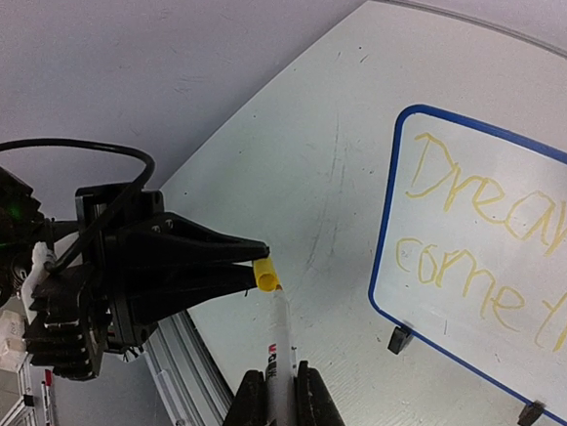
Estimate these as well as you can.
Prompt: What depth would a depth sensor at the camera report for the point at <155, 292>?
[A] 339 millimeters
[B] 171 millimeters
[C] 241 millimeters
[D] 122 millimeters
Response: B

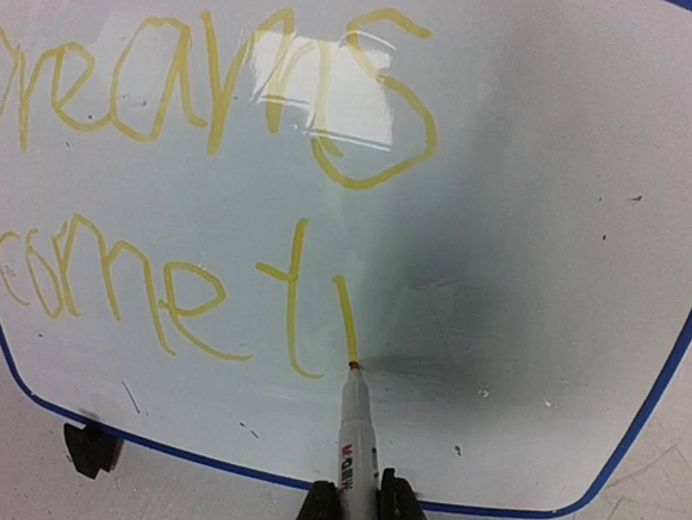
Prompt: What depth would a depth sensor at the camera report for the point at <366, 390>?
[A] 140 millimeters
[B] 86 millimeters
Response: A

